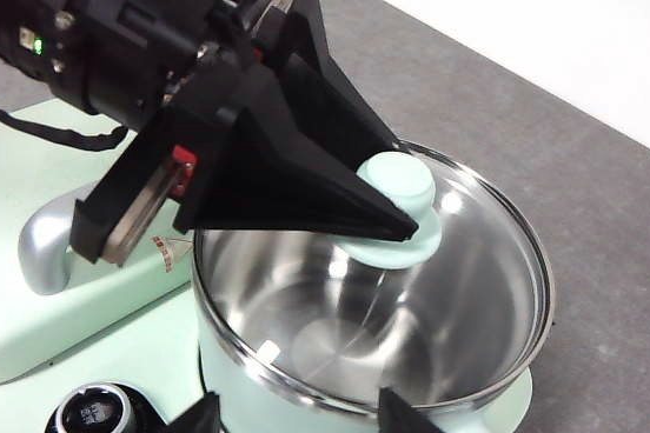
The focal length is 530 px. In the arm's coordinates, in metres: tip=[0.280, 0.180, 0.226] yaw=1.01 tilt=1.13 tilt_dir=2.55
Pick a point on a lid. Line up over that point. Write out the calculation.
Lid: at (446, 328)
Spot straight below the gripper: below the picture
Offset right in the picture ≈ 0.088 m
Offset up in the picture ≈ 0.114 m
Picture right, in the arm's axes = (cos(yaw), sin(yaw)) = (cos(1.01), sin(1.01)) = (0.532, 0.847)
Picture up, in the arm's axes = (-sin(yaw), cos(yaw)) = (-0.847, 0.532)
Move = offset right × picture right + offset up × picture up = 0.088 × (0.532, 0.847) + 0.114 × (-0.847, 0.532) = (-0.050, 0.135) m
Target = tip + move = (0.280, 0.180) + (-0.050, 0.135) = (0.230, 0.315) m
Distance to move = √((-0.050)² + 0.135²) = 0.144 m
Lined up before moving (within 0.02 m)? 0.144 ≥ 0.02, so no
